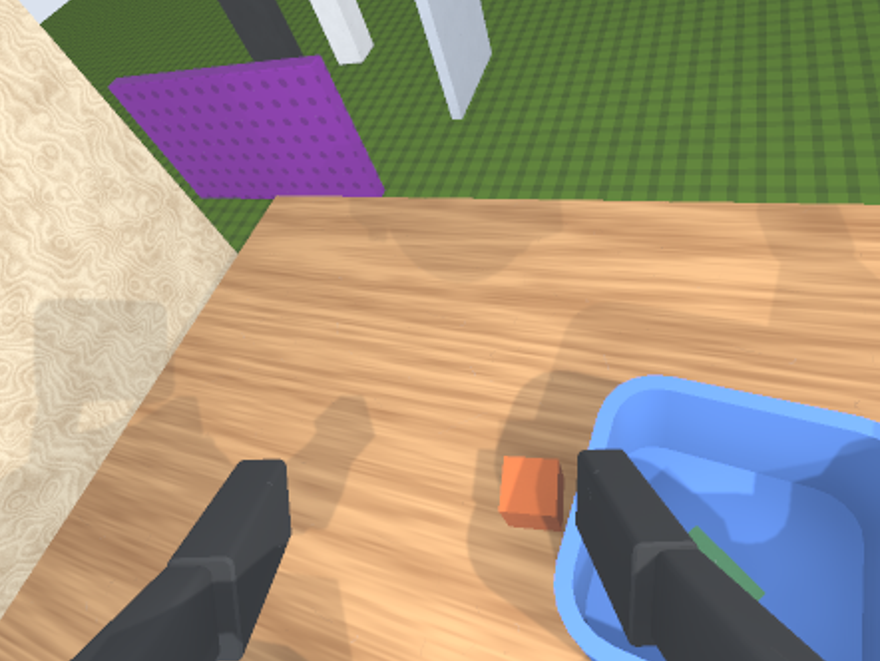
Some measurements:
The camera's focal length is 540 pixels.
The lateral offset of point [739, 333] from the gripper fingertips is 0.176 metres to the right.
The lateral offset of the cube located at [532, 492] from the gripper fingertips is 0.049 metres to the right.
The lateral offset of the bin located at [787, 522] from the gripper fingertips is 0.161 metres to the right.
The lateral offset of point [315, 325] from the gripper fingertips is 0.084 metres to the left.
